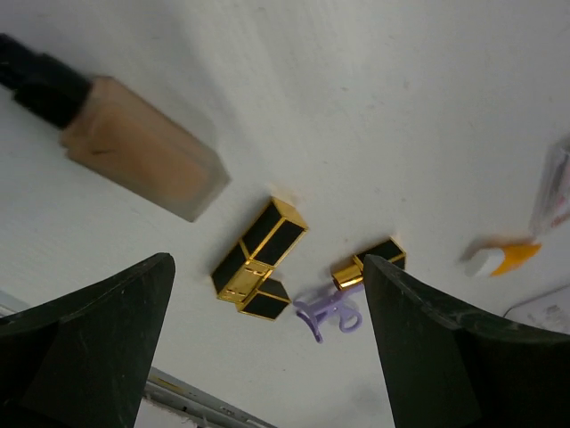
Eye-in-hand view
How far does the hand need to go straight ahead to be even with the lipstick tubes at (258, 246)?
Answer: 4.5 cm
Approach-axis distance from fingertips to the foundation bottle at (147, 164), please.
Answer: 3.4 cm
lateral offset of the foundation bottle from the gripper fingers?
Answer: left: 5.3 cm
Sideways distance, fingertips to the lipstick tubes?
Answer: left: 0.7 cm
